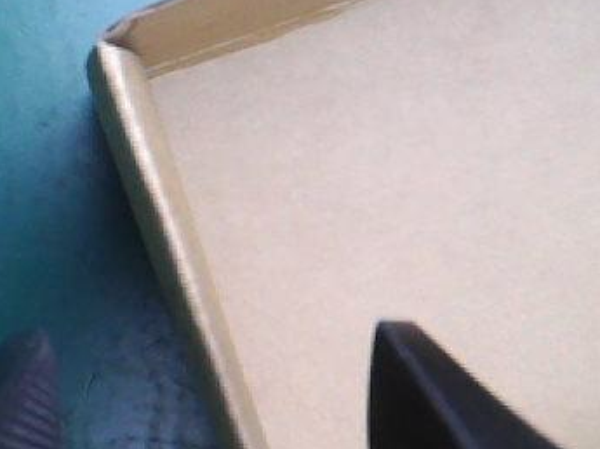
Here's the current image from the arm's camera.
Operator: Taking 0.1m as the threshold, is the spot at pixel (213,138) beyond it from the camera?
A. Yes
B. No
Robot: A
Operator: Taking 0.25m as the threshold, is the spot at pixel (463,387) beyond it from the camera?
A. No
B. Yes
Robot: A
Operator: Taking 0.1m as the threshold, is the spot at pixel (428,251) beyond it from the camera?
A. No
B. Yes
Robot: B
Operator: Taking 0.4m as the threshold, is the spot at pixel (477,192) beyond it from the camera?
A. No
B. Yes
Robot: A
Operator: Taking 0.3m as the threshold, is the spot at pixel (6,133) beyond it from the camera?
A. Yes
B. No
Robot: B
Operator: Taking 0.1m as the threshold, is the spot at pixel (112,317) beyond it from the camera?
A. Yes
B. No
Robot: A
